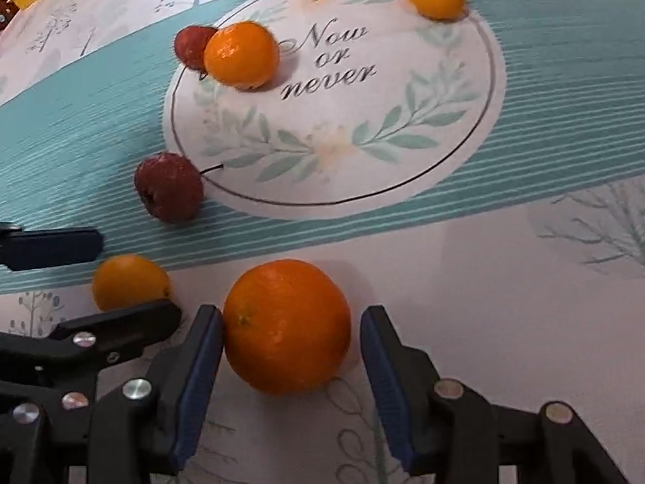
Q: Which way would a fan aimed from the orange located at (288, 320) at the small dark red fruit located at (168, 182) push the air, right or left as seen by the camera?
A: Left
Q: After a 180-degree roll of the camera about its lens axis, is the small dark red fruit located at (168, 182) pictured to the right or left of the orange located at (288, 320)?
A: Right
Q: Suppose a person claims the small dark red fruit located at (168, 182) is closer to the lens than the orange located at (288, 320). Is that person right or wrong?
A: Wrong
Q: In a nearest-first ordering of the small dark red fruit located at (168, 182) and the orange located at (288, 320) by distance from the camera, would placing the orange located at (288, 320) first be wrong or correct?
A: Correct
